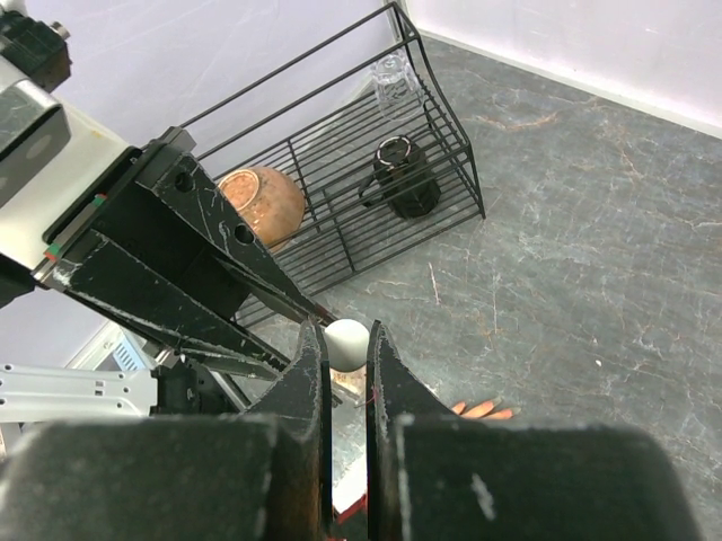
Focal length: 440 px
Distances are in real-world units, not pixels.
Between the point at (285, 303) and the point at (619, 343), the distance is 483mm.
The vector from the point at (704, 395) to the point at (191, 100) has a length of 807mm.
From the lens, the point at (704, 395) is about 479mm away.
